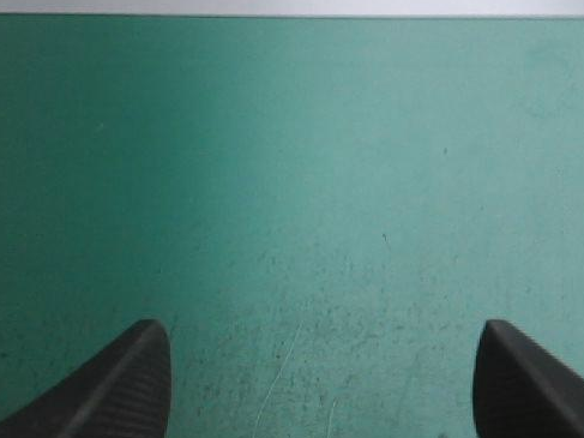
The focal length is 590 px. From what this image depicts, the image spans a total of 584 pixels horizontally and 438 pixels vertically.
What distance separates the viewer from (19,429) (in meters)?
0.081

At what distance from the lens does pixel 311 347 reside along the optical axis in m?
0.413

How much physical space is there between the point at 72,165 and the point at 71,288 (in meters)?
0.108

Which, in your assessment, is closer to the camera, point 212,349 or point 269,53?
point 212,349

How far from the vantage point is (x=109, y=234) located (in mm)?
468

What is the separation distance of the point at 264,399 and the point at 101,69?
0.326 metres

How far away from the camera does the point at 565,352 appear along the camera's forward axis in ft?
1.282

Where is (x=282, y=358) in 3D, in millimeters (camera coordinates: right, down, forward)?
(-6, 96, 413)

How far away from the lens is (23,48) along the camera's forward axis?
0.555m

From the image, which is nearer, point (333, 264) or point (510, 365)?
point (510, 365)

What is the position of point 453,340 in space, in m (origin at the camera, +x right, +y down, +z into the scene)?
(0.110, 0.083, 0.403)

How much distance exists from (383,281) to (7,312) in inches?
10.93

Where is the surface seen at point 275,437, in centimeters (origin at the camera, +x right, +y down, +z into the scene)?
(-1.1, 14.2, 39.2)

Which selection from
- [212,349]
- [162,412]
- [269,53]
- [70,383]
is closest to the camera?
[70,383]

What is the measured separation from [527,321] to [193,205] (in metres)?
0.260

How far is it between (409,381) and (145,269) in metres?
0.209

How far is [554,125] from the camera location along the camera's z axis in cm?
46.2

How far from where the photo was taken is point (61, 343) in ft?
1.433

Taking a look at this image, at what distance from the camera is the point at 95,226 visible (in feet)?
1.553

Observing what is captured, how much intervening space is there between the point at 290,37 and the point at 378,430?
0.336m

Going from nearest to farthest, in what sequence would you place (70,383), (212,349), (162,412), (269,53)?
(70,383) < (162,412) < (212,349) < (269,53)

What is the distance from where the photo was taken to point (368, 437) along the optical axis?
0.385 metres

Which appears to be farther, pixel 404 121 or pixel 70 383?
pixel 404 121
